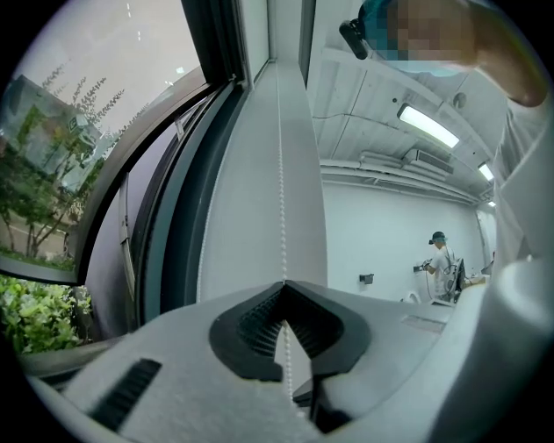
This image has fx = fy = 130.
Need depth of the pale wall at (258, 173) from the camera. In cm, please.
=> about 27.0 centimeters
Find the distance between pixel (211, 160) and the camera. In cm, please.
=> about 24.3 centimeters
Compute the norm of the vector from pixel (321, 136) to the pale wall at (258, 173). In cm, please.
=> about 172.3 centimeters
Say the depth of pixel (321, 136). In cm, please.
=> about 151.0 centimeters
Find the distance between pixel (189, 252) and the camera. In cm, please.
=> about 19.1 centimeters
